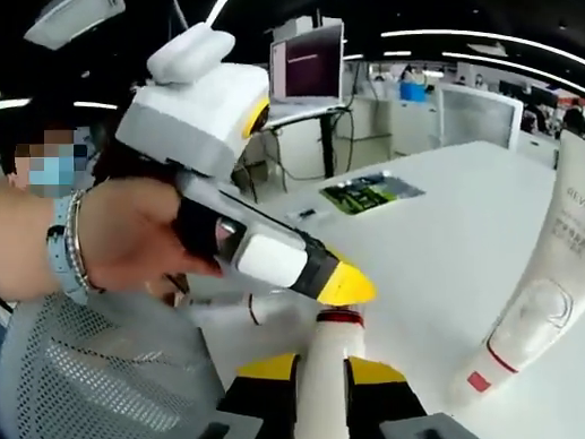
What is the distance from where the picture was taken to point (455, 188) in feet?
1.287

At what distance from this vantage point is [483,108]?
74.9 centimetres

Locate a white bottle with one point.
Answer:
(323, 416)

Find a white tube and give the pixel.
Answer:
(555, 274)

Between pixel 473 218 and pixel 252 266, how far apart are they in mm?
361

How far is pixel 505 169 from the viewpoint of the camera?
0.479 meters

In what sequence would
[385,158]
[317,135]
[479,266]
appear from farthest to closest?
[385,158], [317,135], [479,266]

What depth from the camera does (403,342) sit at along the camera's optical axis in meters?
0.168

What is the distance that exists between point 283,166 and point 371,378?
1.954 m

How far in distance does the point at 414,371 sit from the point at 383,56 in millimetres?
5594

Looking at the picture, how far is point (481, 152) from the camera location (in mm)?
613

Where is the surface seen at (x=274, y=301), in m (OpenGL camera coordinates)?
(-0.018, -0.076, -0.213)

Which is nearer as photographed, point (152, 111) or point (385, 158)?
point (152, 111)

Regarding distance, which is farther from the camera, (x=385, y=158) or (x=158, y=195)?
(x=385, y=158)

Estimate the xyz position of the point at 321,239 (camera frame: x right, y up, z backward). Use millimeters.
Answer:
(39, -26, -312)

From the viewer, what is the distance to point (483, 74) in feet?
10.317

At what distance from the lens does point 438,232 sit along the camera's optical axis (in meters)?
0.285

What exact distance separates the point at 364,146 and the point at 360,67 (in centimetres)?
215.2

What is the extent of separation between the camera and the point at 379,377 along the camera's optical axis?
7.5cm
